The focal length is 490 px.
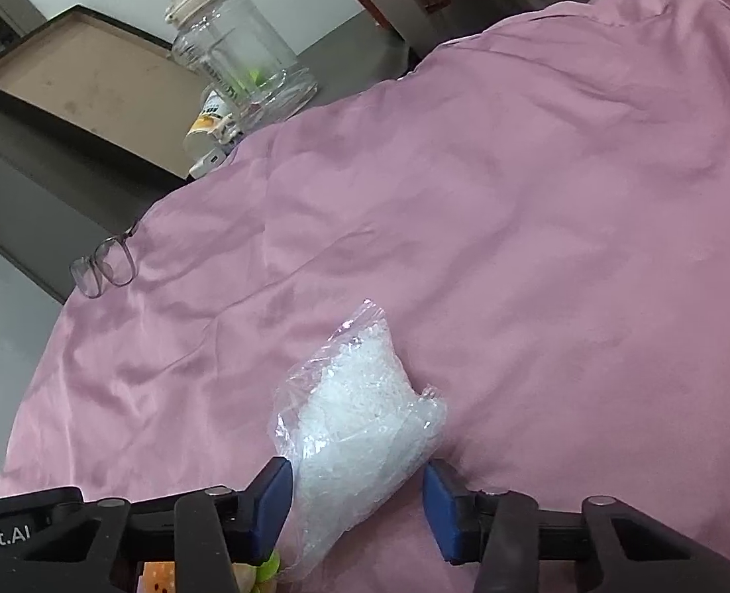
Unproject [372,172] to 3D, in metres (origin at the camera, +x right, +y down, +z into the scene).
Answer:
(0.005, -0.076, 0.298)

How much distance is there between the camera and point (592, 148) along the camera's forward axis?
0.204 metres

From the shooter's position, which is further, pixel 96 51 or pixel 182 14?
pixel 96 51

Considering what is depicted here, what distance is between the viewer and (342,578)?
0.439 ft

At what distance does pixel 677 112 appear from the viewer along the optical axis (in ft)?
0.627

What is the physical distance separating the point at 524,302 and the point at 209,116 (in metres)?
0.654

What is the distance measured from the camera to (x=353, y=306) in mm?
233

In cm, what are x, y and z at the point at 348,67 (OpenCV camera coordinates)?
(-2.1, -30.1, 59.9)

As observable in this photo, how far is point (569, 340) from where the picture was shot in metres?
0.156

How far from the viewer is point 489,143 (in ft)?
0.810

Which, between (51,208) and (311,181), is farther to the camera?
(51,208)

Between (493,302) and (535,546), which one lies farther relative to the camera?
(493,302)

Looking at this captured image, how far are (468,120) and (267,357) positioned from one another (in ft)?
0.569

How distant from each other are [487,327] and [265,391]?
0.117 m

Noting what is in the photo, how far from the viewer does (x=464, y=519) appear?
9.3cm

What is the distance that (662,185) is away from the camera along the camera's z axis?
0.563 feet

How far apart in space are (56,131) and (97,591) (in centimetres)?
74.5

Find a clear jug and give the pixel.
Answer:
(238, 53)
